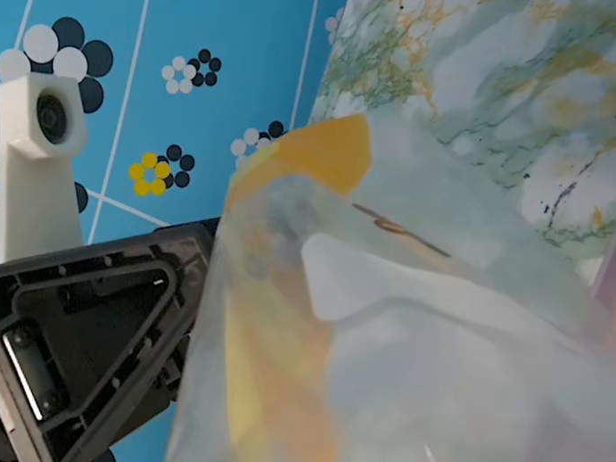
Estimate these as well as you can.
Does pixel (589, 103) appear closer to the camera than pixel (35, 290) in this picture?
No.
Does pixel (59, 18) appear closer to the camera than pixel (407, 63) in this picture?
No.
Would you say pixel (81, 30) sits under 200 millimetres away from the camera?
No.
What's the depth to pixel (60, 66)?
572 millimetres.
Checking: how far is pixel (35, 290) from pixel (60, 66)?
455 millimetres.
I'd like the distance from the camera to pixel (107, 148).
612 millimetres.
